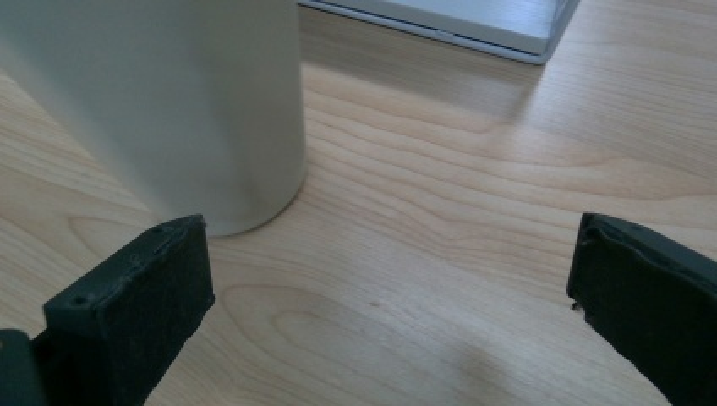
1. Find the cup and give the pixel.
(x=169, y=102)
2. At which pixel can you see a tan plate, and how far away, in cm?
No tan plate visible
